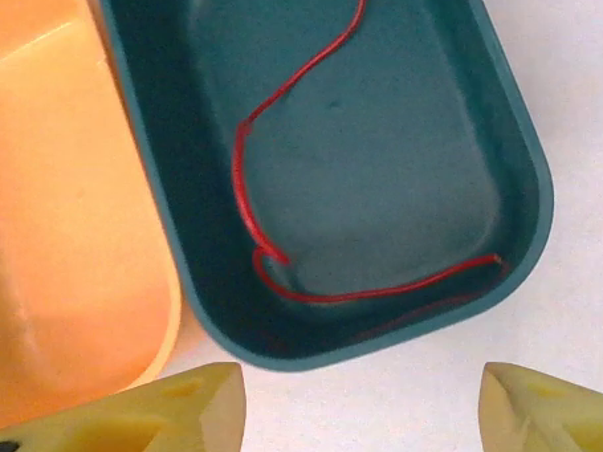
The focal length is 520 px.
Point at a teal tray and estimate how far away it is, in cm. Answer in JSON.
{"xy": [398, 169], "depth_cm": 27.9}
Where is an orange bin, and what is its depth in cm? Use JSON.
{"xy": [58, 294], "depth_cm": 31.7}
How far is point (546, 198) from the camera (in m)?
0.202
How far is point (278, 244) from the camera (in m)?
0.290
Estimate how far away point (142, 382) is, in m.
0.236
